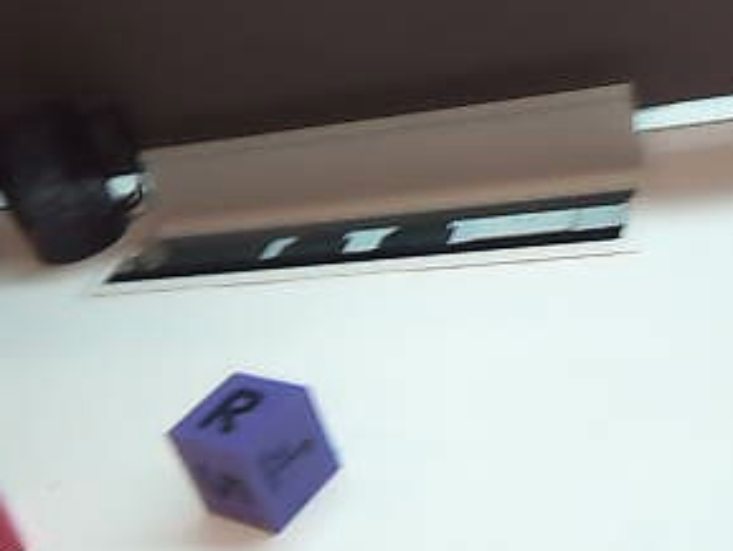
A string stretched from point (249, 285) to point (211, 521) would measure 23.4 centimeters.
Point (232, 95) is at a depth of 86.0 centimeters.
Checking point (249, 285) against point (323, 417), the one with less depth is point (323, 417).
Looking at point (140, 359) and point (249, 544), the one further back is point (140, 359).
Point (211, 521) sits 55.7 centimeters from the camera.
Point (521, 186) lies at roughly 76.5 centimeters from the camera.
